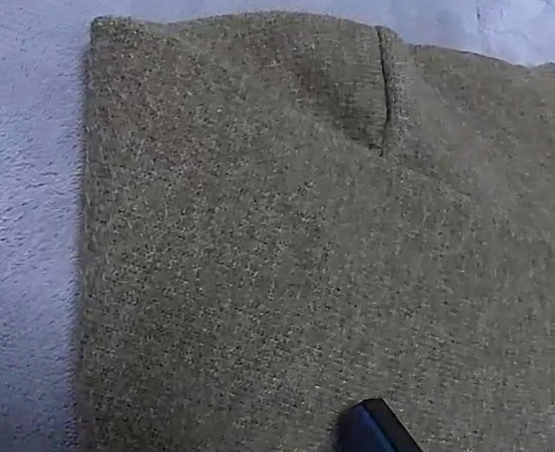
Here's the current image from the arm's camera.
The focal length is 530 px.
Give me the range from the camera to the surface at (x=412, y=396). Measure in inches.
approximately 4.8 inches

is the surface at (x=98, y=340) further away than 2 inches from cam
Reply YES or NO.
YES

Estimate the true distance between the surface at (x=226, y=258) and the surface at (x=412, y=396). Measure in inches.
approximately 2.3 inches

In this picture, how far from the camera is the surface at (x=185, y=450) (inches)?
approximately 3.8 inches

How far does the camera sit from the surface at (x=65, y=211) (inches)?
approximately 4.0 inches

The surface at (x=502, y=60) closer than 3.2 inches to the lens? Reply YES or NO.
NO

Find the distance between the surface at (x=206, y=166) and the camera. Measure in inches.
approximately 4.7 inches

